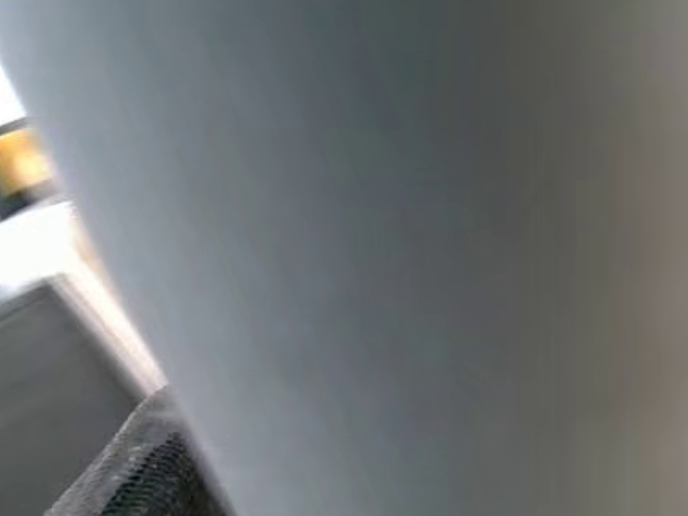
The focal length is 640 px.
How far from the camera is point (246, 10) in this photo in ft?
0.128

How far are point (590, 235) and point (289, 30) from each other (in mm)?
23

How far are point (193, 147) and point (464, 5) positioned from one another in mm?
20

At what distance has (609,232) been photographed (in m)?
0.042

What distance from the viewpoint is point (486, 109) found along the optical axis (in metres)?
0.039

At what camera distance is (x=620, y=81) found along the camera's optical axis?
0.039 m

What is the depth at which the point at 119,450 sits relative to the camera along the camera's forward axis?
70 millimetres

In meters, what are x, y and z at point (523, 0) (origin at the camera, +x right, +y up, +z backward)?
(0.010, 0.015, -0.037)

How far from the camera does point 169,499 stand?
65 mm

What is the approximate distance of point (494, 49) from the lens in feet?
0.124

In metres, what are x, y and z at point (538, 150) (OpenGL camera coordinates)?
(0.012, 0.007, -0.040)

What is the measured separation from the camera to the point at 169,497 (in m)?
0.065

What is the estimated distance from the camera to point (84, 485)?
6.6 centimetres

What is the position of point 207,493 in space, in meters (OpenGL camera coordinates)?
(-0.015, -0.026, -0.071)

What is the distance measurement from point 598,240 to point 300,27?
0.077 ft

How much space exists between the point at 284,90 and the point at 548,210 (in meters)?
0.018
